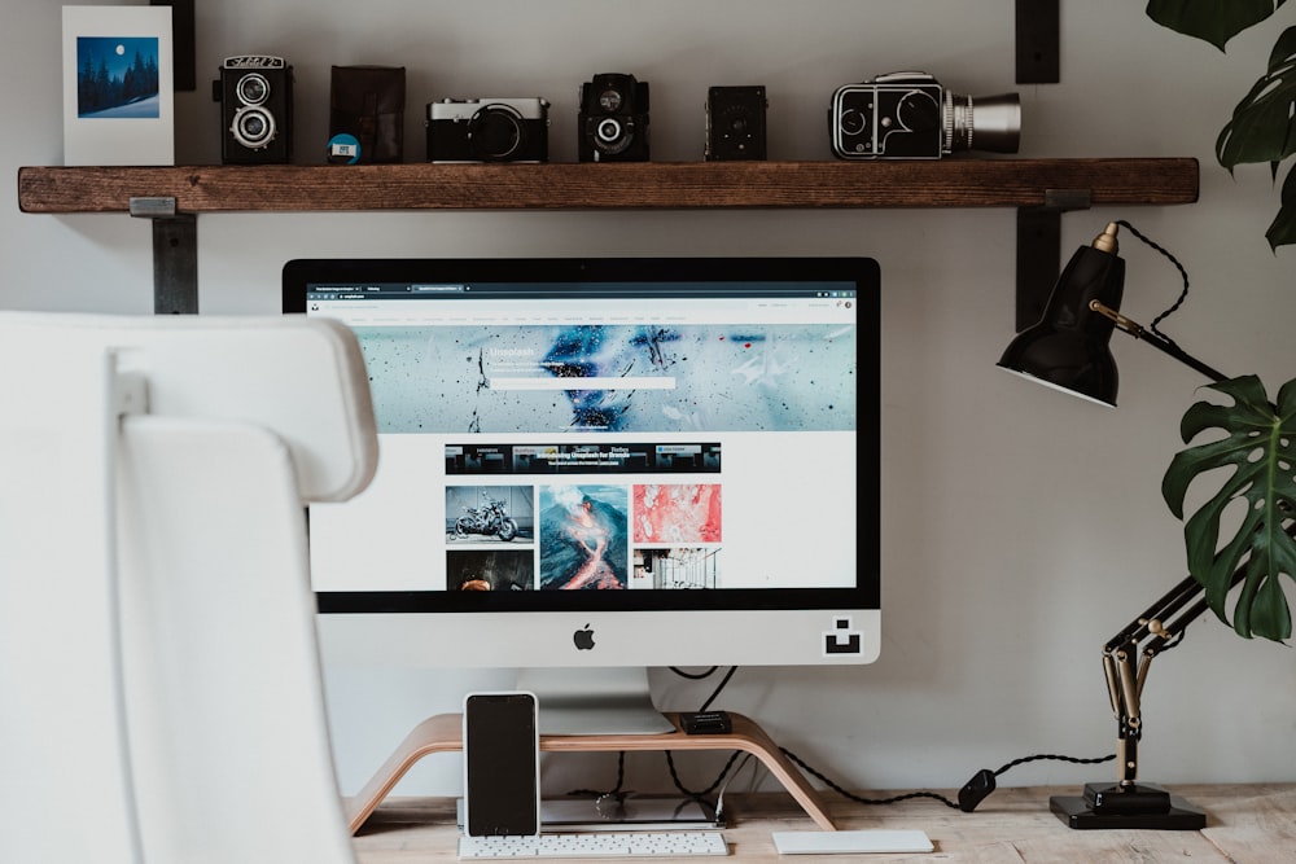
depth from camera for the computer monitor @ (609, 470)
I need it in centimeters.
194.8 cm
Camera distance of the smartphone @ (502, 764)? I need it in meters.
1.911 m
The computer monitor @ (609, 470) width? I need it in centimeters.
60.2 cm
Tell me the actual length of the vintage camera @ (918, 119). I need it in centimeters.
20.9 cm
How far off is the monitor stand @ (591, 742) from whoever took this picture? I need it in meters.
1.921 m
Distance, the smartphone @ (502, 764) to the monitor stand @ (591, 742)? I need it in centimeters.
9.6 cm
